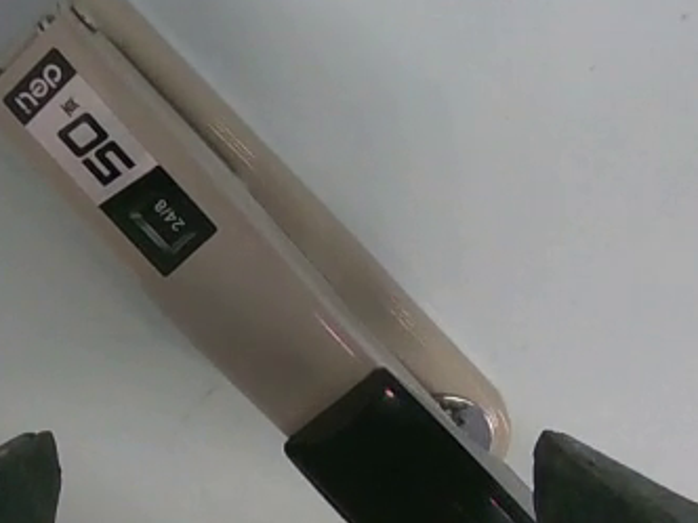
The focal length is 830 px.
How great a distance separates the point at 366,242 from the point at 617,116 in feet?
0.212

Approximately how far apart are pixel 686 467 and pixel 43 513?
186mm

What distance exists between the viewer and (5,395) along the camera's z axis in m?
0.201

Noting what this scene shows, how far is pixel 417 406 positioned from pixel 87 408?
0.092 m

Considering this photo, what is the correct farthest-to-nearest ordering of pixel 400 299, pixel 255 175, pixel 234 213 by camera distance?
pixel 400 299
pixel 255 175
pixel 234 213

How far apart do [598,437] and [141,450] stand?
0.417ft

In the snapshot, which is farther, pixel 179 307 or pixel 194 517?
pixel 194 517

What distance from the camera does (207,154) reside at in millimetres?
162

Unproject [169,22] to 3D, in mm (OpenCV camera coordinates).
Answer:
(-38, -50, 175)

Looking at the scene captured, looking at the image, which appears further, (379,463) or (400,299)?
(400,299)

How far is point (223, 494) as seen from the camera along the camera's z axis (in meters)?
0.223

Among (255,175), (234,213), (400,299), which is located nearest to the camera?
(234,213)

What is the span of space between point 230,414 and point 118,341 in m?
0.036

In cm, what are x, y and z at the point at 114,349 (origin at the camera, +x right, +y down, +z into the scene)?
(-5.9, 2.2, 20.1)

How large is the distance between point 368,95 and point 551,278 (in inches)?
2.61

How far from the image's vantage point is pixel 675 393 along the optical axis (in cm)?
23.0

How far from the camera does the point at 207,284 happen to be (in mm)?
159

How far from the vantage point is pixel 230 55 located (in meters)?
0.180

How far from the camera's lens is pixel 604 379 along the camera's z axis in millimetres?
225

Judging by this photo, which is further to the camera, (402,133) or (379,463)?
(402,133)

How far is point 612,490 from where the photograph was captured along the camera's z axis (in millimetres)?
111

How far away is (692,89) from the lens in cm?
19.8

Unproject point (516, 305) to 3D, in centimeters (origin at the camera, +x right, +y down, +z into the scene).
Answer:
(4.2, 1.1, 21.2)
